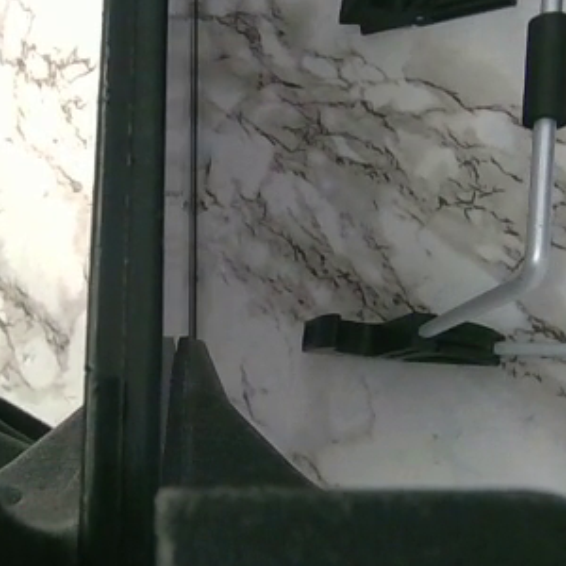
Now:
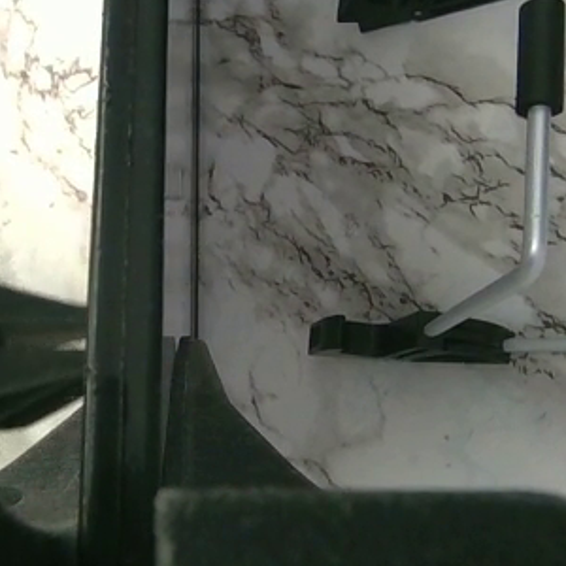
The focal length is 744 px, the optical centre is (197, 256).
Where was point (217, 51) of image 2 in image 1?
[217, 47]
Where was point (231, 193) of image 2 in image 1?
[227, 189]
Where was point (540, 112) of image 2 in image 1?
[546, 125]
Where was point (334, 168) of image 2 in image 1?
[332, 168]
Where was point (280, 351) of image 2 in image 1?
[272, 347]
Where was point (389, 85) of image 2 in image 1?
[388, 88]
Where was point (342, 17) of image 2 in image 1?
[344, 19]
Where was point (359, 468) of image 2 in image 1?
[349, 465]
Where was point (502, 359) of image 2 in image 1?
[492, 361]
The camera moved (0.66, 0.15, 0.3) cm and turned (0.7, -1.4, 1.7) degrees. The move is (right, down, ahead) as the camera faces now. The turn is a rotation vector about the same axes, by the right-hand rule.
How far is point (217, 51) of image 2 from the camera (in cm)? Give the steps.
Same point in image 1: (217, 47)
Lens distortion: small
Without the rotation = (217, 47) rotated by (-0.7, 1.4, -1.7) degrees = (229, 56)
Shift in x = 229 - 217 = 12 px
Pixels from centre = 229 - 197 = 32 px
Depth = (focal length * move right - pixels from centre * move ahead) / shift = (744 * 0.66 - 32 * 0.3) / 12 = (491.04 - 9.6) / 12 = 481.44 / 12 = 40.1 cm
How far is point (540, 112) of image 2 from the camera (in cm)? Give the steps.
Same point in image 1: (546, 125)
Lens distortion: small
Without the rotation = (546, 125) rotated by (-0.7, 1.4, -1.7) degrees = (564, 122)
Shift in x = 564 - 540 = 24 px
Pixels from centre = 564 - 197 = 367 px
Depth = (focal length * move right - pixels from centre * move ahead) / shift = (744 * 0.66 - 367 * 0.3) / 24 = (491.04 - 110.1) / 24 = 380.94 / 24 = 15.9 cm
